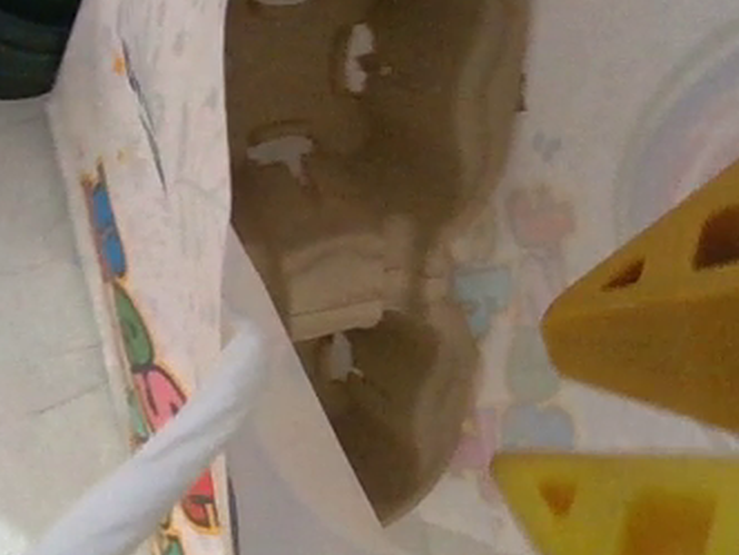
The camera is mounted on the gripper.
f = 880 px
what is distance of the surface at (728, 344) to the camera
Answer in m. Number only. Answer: 0.118
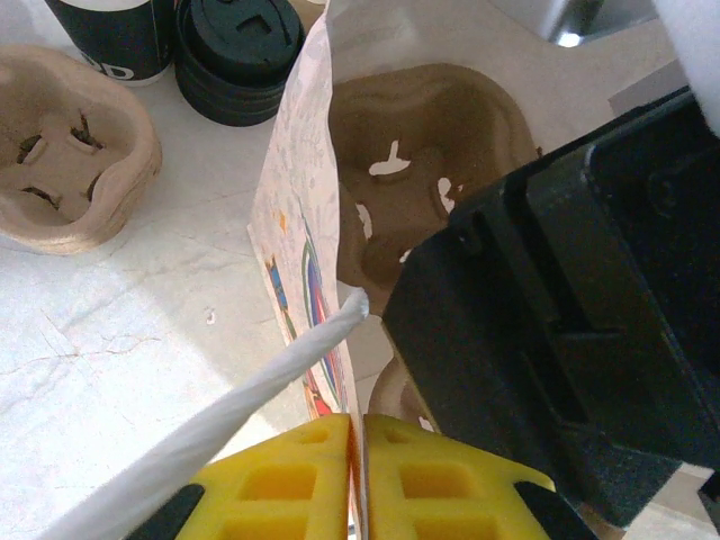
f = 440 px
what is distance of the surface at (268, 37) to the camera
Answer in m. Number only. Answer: 0.294
